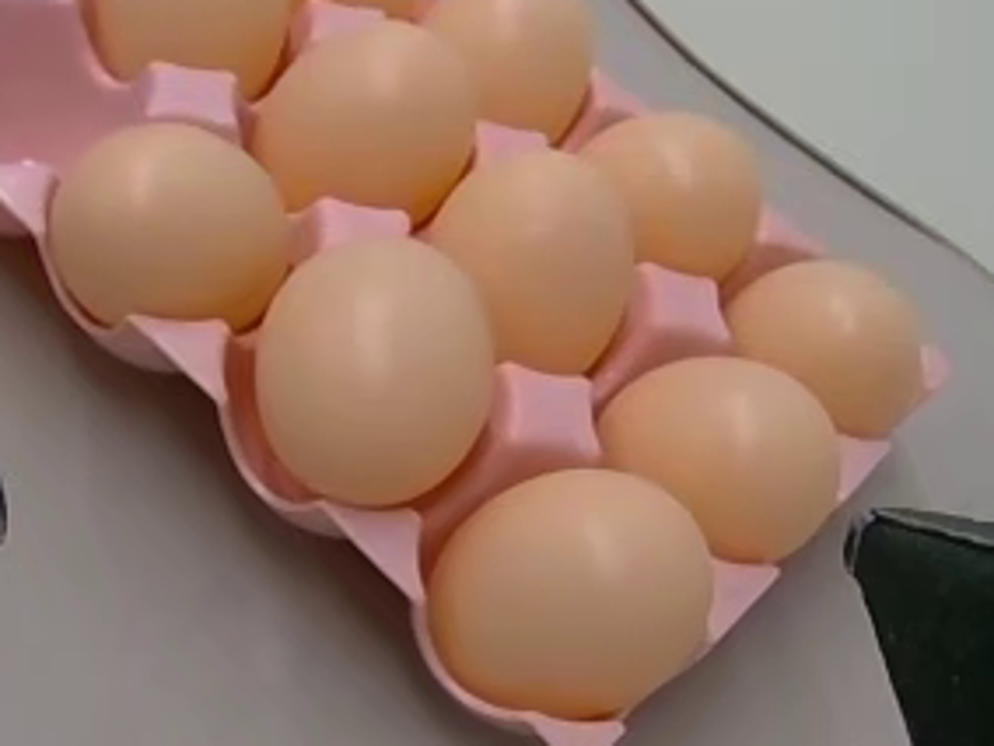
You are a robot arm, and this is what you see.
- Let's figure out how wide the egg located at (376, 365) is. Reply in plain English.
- A gripper closing on the egg located at (376, 365) needs an opening of about 4cm.
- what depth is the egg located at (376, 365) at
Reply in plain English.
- The egg located at (376, 365) sits 21cm from the camera.
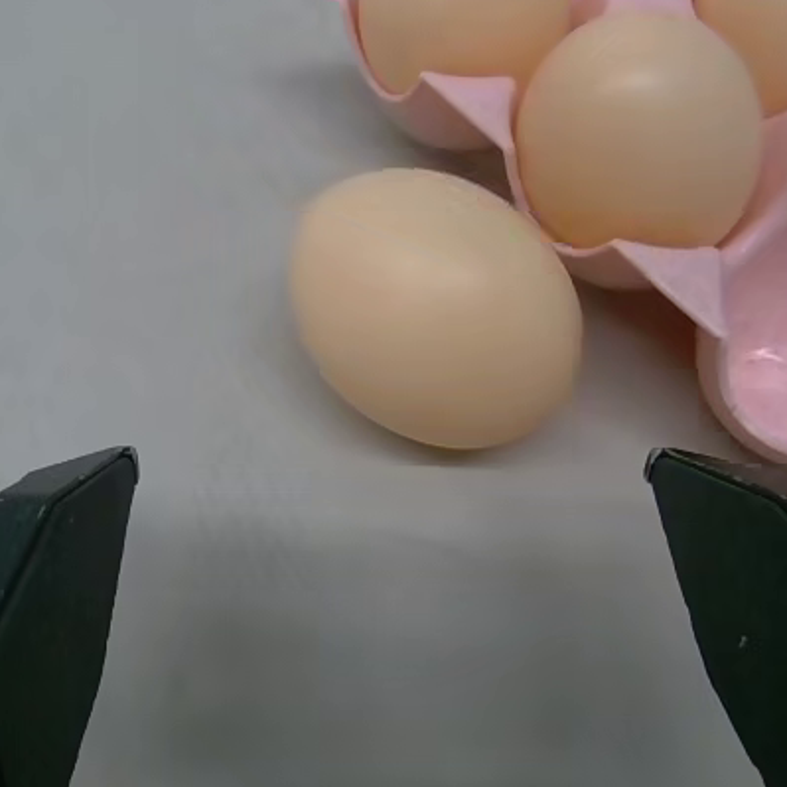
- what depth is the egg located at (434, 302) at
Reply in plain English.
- The egg located at (434, 302) sits 11cm from the camera.
